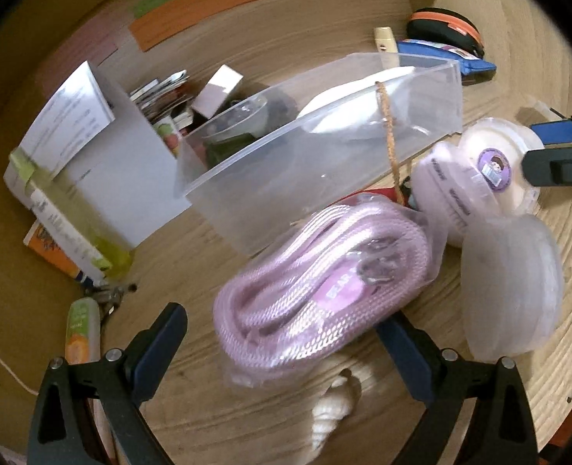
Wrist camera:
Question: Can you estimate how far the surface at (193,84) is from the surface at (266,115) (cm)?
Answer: 14.5

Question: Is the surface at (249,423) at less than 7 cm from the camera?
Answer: Nope

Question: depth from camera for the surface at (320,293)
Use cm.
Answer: 10.6

